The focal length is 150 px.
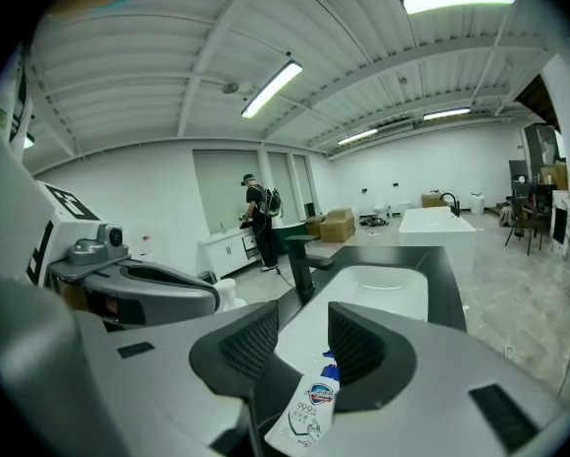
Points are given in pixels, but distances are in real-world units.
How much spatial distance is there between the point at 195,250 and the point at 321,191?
4113 mm

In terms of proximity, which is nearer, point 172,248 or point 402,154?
point 172,248

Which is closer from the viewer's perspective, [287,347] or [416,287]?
[287,347]

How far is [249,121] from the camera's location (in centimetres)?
281.3

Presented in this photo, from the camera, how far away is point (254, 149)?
3.56 m

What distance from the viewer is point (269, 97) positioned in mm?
1757

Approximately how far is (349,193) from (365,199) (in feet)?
2.07

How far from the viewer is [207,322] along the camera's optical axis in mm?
68

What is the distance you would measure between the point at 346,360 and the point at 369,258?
0.61 metres

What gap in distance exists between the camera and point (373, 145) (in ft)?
13.62

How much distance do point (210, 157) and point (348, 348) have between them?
366.3cm

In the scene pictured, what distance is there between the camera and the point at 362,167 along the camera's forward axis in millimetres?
4612

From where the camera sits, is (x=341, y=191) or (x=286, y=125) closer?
(x=286, y=125)

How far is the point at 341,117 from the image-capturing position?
10.131 feet

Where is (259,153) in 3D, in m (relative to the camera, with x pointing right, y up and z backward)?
(-0.691, 1.959, -3.650)

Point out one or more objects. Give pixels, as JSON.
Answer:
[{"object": "bottle", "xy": [309, 410]}]

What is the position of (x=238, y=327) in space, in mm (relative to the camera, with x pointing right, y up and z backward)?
(-25, -51, -68)

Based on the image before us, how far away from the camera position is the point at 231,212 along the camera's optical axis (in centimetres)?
320.9
